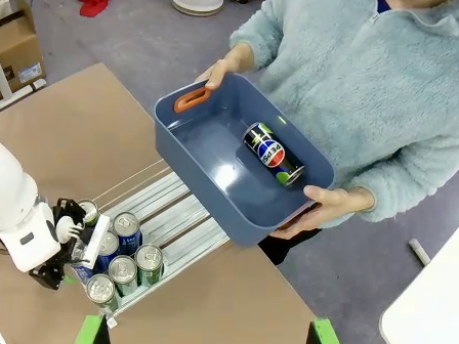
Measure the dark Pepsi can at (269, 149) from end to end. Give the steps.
True span ~ 13.0 cm
Endpoints: (250, 128), (295, 178)
Apparent span = sqrt((295 - 250)**2 + (178 - 128)**2) = 67 px
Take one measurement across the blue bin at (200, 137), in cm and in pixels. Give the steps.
True span ~ 30.9 cm
Endpoints: (185, 87), (292, 215)
Apparent span = sqrt((292 - 185)**2 + (215 - 87)**2) = 167 px
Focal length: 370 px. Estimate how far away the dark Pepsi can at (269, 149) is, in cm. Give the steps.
Depth = focal length * true span / apparent span = 370 * 13.0 / 67 = 71.8 cm
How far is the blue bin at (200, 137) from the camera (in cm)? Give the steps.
Depth = focal length * true span / apparent span = 370 * 30.9 / 167 = 68.5 cm
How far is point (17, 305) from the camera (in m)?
0.727
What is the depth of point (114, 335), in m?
0.731
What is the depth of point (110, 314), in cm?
72.8
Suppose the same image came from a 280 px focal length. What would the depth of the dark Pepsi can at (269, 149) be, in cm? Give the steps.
Depth = focal length * true span / apparent span = 280 * 13.0 / 67 = 54.3 cm
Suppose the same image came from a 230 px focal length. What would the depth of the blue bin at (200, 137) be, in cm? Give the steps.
Depth = focal length * true span / apparent span = 230 * 30.9 / 167 = 42.6 cm
